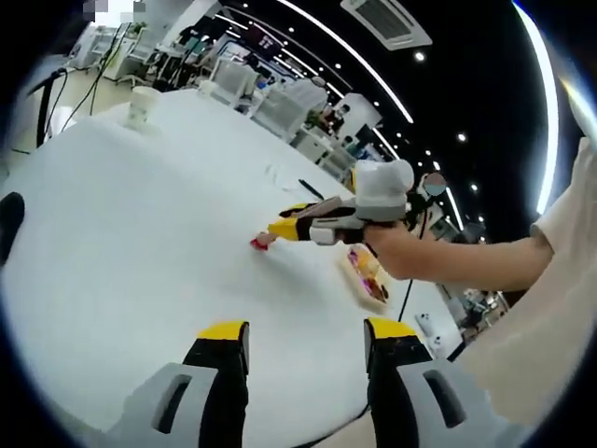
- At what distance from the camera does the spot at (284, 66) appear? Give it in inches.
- 178.0 in
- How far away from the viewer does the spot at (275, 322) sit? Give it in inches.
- 9.6 in
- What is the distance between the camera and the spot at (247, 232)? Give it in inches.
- 13.0 in
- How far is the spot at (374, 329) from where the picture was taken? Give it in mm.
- 90 mm
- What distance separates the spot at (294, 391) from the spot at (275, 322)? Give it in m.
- 0.099 m
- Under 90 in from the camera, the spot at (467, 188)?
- no
